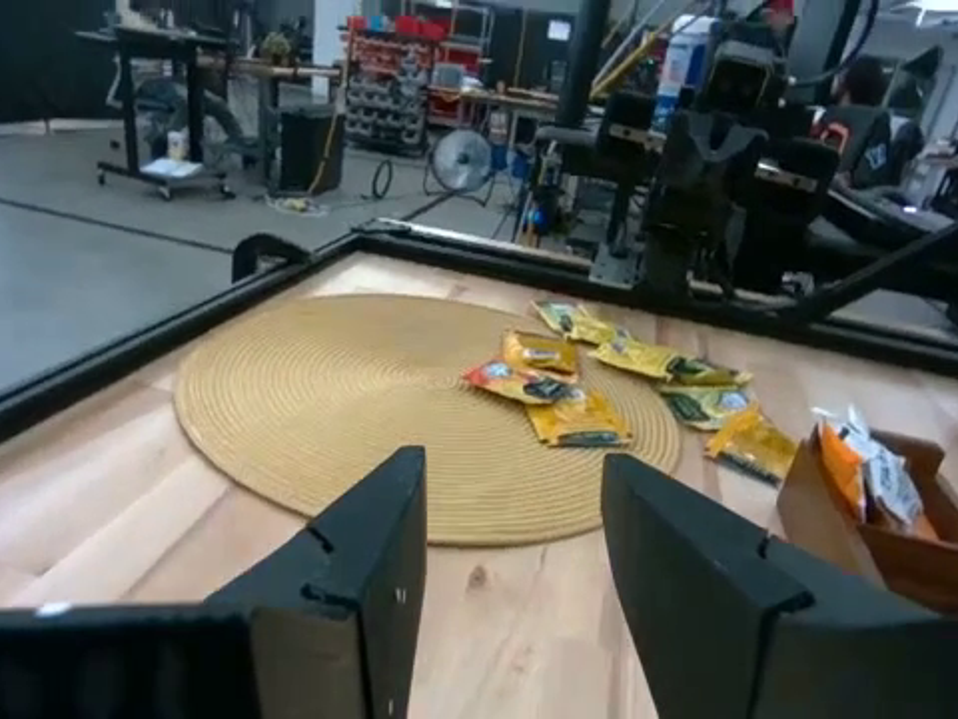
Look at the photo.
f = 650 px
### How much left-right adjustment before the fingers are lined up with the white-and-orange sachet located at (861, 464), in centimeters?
18.5cm to the right

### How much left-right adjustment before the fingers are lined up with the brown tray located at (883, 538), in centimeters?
18.2cm to the right

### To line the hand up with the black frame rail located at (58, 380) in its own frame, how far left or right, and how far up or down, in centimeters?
23.6cm to the left, 7.3cm down

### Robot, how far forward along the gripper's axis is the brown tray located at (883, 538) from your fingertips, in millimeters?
approx. 155mm

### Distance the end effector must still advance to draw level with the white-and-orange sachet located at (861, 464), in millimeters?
approx. 186mm

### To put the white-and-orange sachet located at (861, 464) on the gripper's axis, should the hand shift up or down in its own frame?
down

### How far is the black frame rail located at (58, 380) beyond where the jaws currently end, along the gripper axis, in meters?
approx. 0.233m

